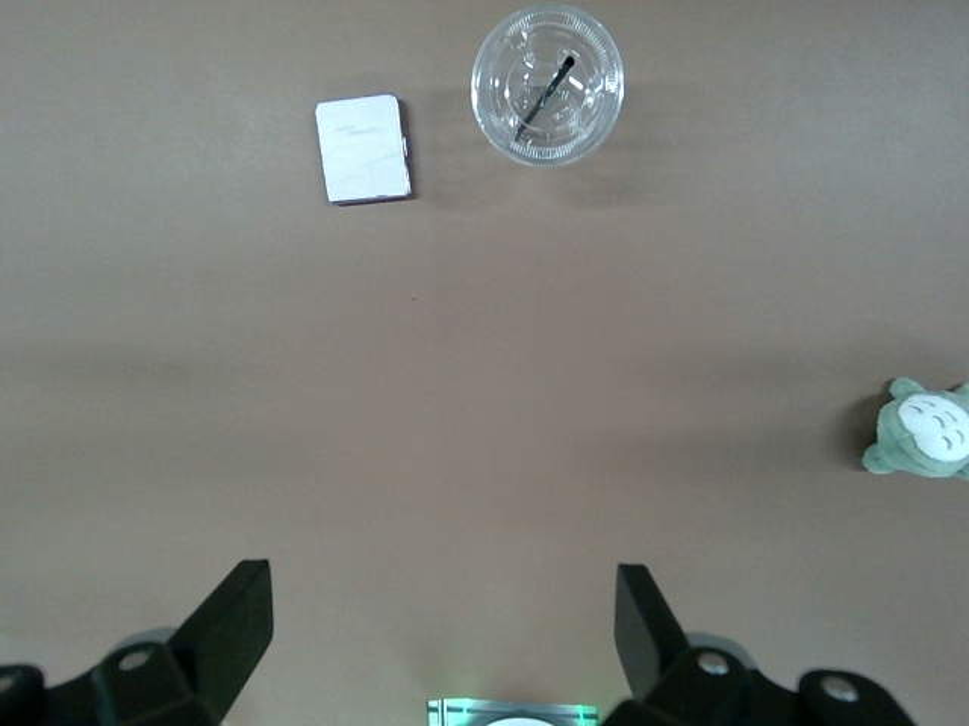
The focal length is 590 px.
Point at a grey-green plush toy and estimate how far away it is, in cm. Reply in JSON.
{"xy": [924, 427], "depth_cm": 49.4}
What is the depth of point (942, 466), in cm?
49.3
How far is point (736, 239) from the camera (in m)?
0.525
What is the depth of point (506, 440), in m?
0.586
